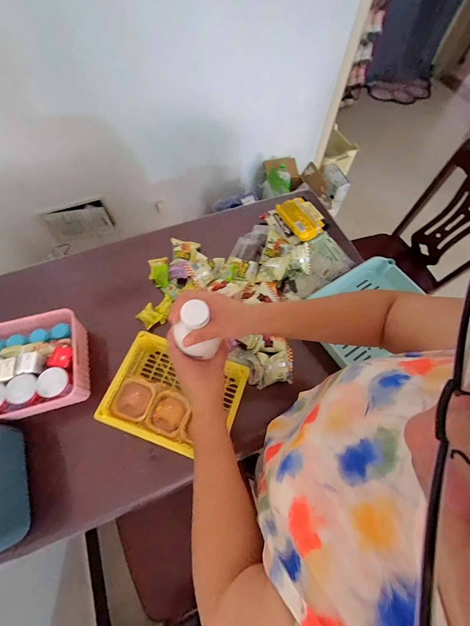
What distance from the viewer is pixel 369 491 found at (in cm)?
24.1

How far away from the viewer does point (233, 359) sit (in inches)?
30.22

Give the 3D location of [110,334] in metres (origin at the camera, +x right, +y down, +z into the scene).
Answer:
(-0.498, 0.084, 1.121)

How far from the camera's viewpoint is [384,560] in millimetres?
197

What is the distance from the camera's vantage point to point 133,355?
0.698m

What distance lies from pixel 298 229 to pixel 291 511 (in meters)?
0.771

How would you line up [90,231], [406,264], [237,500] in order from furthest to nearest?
[90,231] → [406,264] → [237,500]

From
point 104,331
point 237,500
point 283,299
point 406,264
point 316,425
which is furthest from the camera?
point 406,264

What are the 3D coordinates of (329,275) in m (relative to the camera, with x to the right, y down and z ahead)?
(0.295, -0.120, 0.861)

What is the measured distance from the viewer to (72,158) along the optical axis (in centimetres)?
123.0

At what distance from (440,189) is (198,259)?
985 millimetres

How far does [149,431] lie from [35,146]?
1.267 metres

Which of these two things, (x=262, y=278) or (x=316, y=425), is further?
(x=262, y=278)

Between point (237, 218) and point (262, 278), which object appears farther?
point (237, 218)

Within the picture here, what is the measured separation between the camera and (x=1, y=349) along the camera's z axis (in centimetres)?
69.2

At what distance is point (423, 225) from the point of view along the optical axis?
1.171 metres

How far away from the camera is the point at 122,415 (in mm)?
648

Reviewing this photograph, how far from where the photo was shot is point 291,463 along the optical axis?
0.321m

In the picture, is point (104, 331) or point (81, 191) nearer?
point (104, 331)

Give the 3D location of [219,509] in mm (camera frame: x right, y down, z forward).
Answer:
(-21, 262, 382)

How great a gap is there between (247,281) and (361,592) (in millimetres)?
729

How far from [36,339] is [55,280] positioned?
330 mm

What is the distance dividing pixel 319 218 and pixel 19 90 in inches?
47.36
